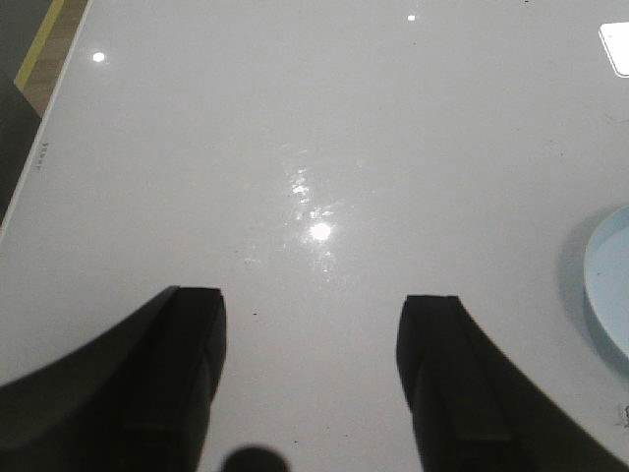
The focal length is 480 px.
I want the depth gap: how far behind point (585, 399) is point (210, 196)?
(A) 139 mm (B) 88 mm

A

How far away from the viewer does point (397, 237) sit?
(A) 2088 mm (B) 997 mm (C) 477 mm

C

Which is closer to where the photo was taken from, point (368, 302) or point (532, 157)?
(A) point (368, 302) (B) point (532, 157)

A

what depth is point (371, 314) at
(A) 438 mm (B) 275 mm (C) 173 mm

A

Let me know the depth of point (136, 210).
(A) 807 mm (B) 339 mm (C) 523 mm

C

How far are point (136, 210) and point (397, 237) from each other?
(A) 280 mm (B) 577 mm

A

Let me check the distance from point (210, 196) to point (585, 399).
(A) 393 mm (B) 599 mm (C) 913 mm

A

